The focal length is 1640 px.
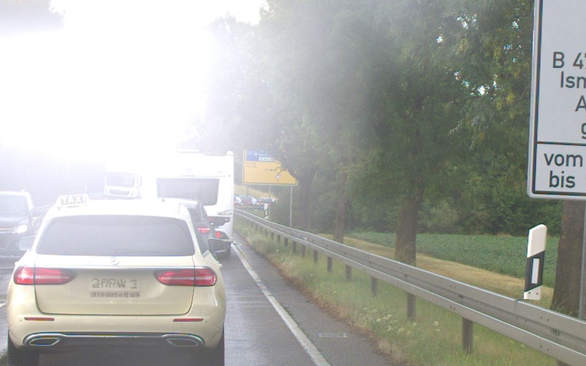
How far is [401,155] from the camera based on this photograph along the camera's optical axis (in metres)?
41.3

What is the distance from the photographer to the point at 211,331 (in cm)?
1286

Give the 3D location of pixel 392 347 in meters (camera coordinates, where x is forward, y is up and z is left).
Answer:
(16.16, -1.62, -0.98)

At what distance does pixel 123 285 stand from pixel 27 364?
1.33 m

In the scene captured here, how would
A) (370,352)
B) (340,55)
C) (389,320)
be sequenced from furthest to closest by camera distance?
(340,55), (389,320), (370,352)

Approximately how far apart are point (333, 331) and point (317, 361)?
10.5 feet

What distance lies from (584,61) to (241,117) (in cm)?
6194

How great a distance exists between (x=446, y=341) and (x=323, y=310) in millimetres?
5930

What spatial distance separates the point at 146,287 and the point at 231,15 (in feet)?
221

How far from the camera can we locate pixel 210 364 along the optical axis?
12.9m

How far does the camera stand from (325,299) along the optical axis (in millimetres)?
23794

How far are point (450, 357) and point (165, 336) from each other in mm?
2901

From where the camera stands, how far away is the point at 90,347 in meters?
12.8

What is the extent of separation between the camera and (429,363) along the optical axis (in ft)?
46.5

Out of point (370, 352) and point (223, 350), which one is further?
point (370, 352)

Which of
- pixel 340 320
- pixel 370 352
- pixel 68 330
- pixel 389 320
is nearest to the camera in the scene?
pixel 68 330

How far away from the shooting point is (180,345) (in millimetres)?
12824

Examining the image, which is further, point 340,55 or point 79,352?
point 340,55

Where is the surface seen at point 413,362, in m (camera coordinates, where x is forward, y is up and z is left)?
(14.56, -1.59, -1.08)

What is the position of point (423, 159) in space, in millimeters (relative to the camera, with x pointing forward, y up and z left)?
(41226, 585, -3264)

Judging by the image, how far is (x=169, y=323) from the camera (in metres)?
12.8

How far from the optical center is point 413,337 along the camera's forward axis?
53.1 feet

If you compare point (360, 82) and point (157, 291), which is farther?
point (360, 82)
